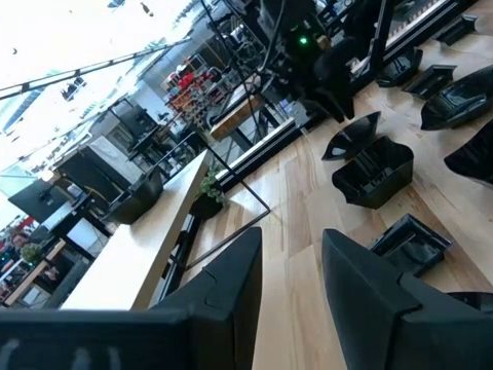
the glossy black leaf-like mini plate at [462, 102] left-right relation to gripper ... Right.
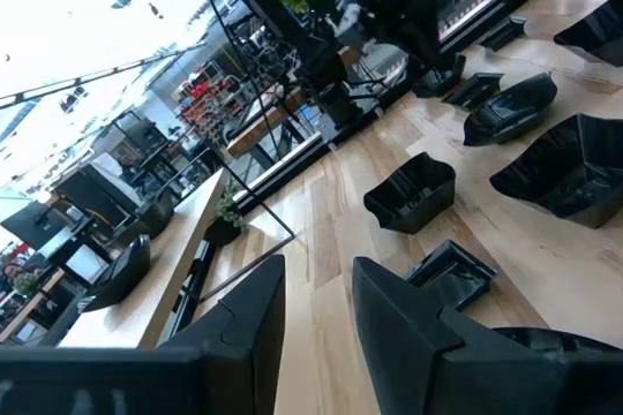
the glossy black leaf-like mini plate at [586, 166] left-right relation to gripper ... Right.
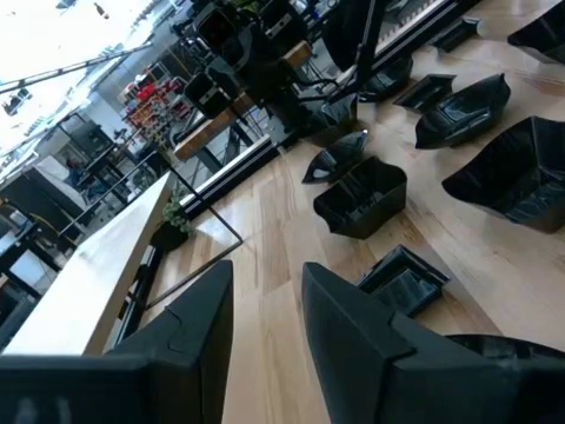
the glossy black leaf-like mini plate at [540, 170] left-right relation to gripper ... Right.
